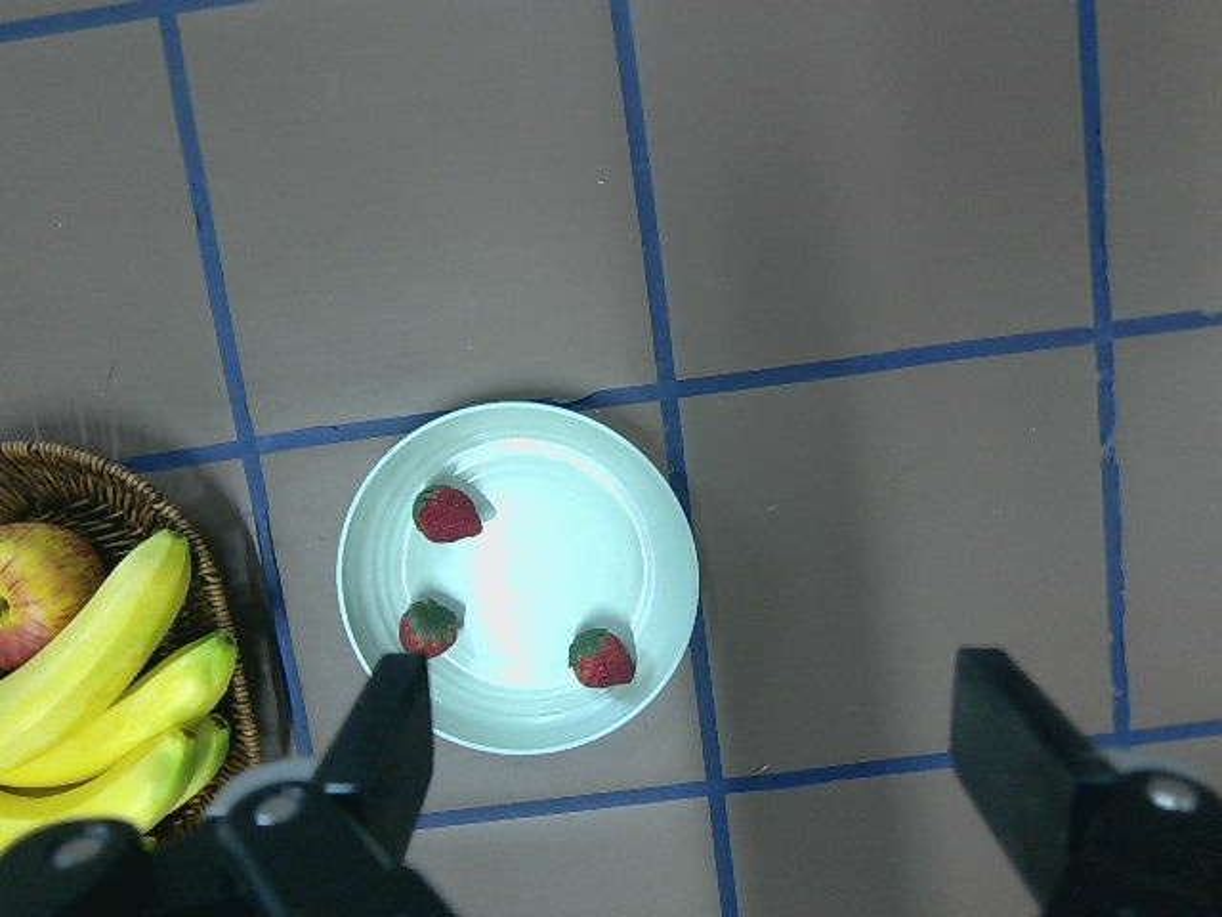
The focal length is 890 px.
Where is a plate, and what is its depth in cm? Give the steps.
Position in the image: (554, 514)
Endpoints: (388, 453), (653, 698)
Size in pixels = sqrt((653 - 388)^2 + (698 - 453)^2) = 361 px
Physical size ≈ 19.7 cm
Distance from the camera = focal length * physical size / size in pixels = 890 * 19.7 / 361 = 48.6 cm
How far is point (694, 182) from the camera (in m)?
0.472
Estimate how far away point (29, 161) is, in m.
0.474
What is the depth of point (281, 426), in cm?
49.5
